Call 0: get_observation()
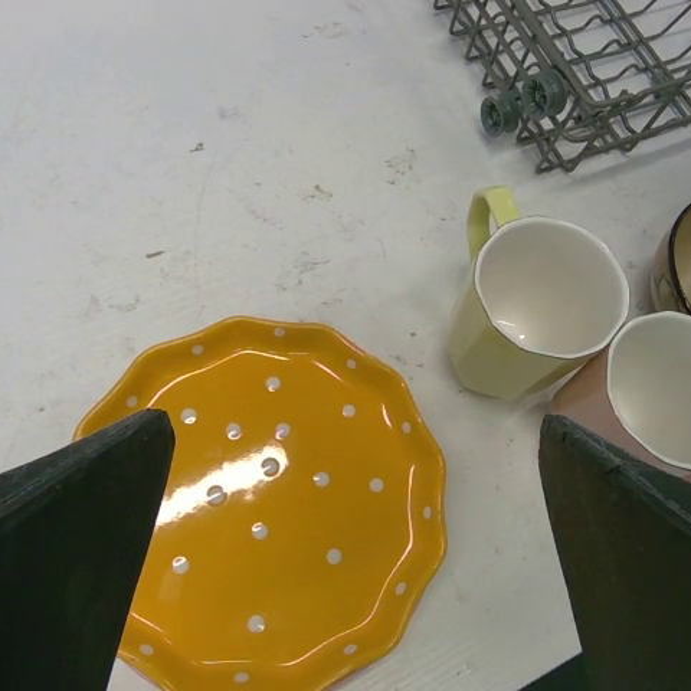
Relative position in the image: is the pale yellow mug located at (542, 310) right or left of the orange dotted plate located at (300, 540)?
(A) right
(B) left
A
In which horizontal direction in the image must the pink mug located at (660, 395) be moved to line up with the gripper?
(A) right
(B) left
B
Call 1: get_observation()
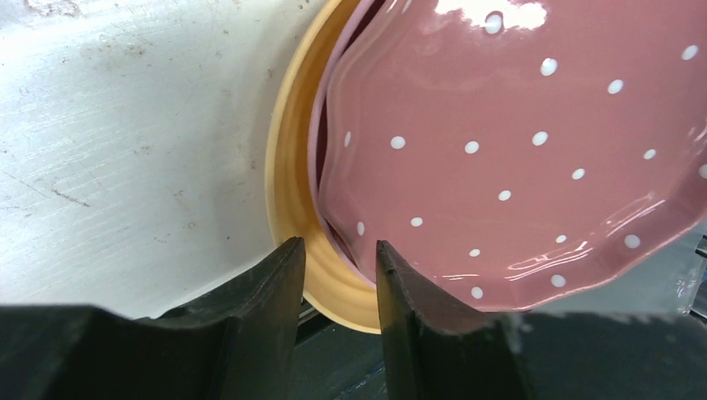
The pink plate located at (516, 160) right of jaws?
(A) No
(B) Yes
B
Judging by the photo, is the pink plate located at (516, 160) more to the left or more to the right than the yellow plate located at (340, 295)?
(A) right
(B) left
A
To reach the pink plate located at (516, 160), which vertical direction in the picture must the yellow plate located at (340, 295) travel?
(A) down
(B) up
B
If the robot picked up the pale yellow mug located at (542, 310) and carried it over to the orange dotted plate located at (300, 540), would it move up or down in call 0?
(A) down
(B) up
A
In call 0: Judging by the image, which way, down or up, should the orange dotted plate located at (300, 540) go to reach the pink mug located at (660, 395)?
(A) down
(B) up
B
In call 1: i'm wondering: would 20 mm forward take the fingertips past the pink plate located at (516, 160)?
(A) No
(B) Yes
A
